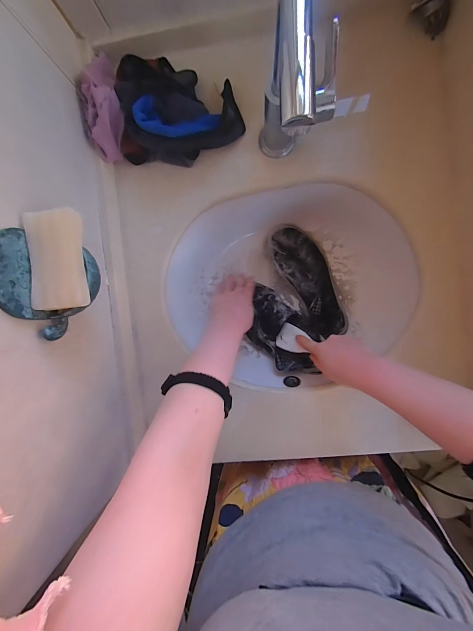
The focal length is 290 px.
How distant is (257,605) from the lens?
0.226 meters

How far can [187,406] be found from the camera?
0.320 m

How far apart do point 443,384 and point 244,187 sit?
1.306ft

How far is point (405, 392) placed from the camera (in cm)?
34.9

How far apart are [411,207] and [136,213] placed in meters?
0.475

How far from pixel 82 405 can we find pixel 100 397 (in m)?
0.045

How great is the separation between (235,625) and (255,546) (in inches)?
6.60

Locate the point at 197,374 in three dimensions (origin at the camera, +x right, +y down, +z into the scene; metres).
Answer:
(-0.049, 0.074, 0.366)

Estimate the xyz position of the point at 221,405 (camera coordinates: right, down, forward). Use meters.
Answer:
(-0.018, 0.112, 0.365)

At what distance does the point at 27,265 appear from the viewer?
0.299 meters

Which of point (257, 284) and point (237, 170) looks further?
point (257, 284)

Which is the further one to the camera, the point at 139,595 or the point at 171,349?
the point at 171,349

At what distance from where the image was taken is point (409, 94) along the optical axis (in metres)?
0.482

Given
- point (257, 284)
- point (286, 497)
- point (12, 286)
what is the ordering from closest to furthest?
point (12, 286) < point (286, 497) < point (257, 284)

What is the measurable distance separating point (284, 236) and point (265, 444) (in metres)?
0.411

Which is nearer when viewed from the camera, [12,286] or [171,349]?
[12,286]

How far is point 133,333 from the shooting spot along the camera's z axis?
504 mm

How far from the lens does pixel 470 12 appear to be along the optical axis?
387 mm

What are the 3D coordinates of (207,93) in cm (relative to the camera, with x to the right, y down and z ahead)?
(-4.7, -36.3, 48.1)

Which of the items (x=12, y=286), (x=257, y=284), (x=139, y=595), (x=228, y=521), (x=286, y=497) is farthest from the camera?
(x=257, y=284)

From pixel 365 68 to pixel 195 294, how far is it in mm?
502

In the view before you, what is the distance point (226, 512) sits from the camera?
18.85 inches

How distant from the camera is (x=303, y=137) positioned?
1.533ft
